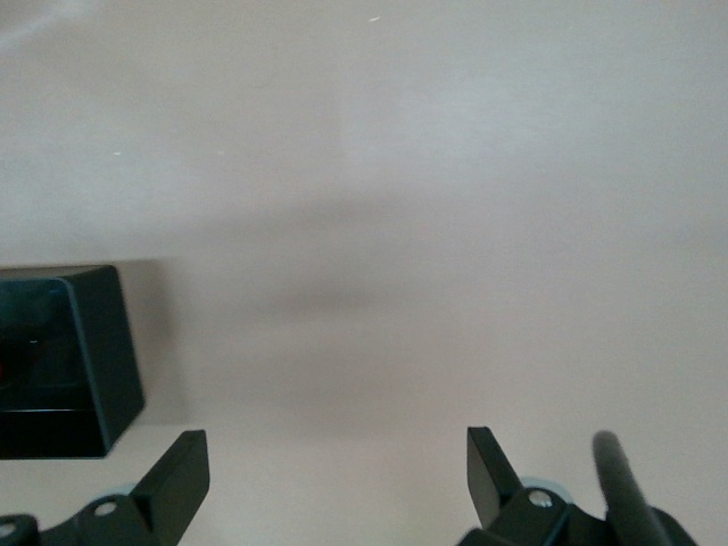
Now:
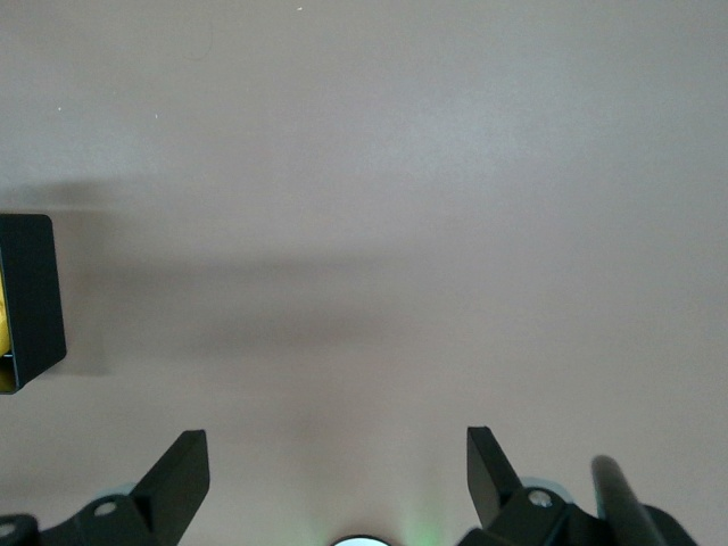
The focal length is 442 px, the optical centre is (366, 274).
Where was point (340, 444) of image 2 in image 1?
[436, 481]
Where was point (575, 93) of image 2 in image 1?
[697, 91]
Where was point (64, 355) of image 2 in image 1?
[143, 408]
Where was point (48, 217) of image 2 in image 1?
[114, 268]
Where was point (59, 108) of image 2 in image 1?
[117, 153]
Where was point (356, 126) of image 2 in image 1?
[443, 148]
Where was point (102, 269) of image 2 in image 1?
[175, 317]
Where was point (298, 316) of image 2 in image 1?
[386, 355]
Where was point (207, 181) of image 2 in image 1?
[280, 219]
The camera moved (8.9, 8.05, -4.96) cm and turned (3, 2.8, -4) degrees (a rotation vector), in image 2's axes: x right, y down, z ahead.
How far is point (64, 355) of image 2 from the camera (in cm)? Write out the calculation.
Same point in image 1: (143, 408)
Lens distortion: small
Corrected for the turn = (143, 408) rotated by (-3, -2.8, 4) degrees = (101, 420)
Parallax in y = 420 - 355 = 65 px
Pixels from centre = 420 - 274 = 146 px
Depth = (focal length * move down - pixels from centre * move ahead) / parallax = (442 * 8.05 - 146 * (-4.96)) / 65 = (3558.1 - (-724.16)) / 65 = 4282.26 / 65 = 65.9 cm
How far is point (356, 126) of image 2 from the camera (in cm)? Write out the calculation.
Same point in image 1: (443, 148)
Lens distortion: small
Corrected for the turn = (443, 148) rotated by (-3, -2.8, 4) degrees = (428, 178)
Parallax in x = 428 - 356 = 72 px
Pixels from centre = 428 - 366 = 62 px
Depth = (focal length * move right - pixels from centre * move ahead) / parallax = (442 * 8.9 - 62 * (-4.96)) / 72 = (3933.8 - (-307.52)) / 72 = 4241.32 / 72 = 58.9 cm
